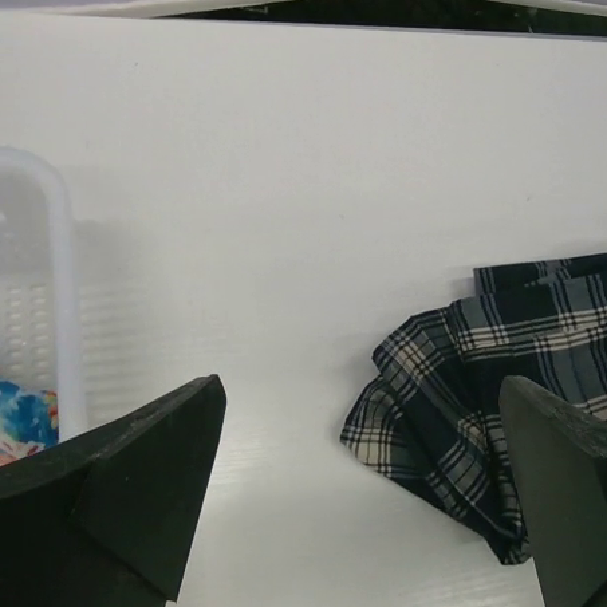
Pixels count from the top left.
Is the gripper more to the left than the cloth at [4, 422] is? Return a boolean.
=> False
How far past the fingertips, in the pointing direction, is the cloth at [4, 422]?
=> Approx. 2.7 inches
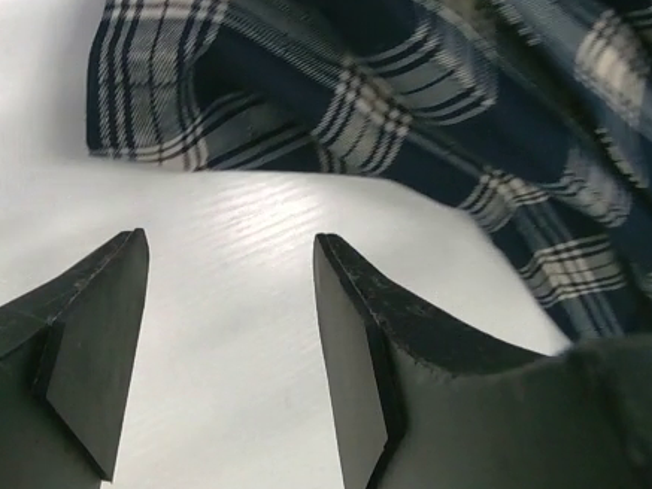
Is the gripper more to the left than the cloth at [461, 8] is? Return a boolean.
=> True
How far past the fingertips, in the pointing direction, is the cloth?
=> Approx. 3.6 inches
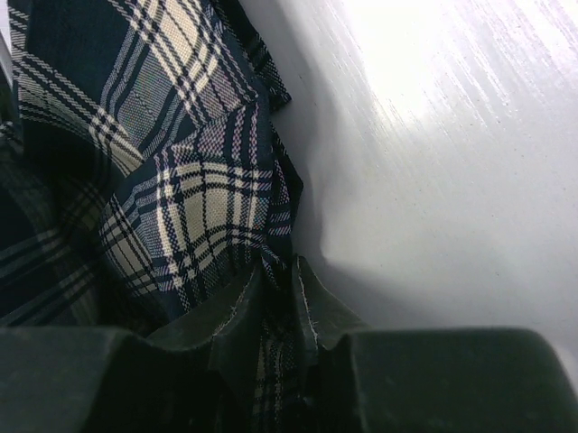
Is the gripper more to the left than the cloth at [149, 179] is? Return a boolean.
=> False
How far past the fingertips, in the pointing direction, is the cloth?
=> Approx. 0.4 inches
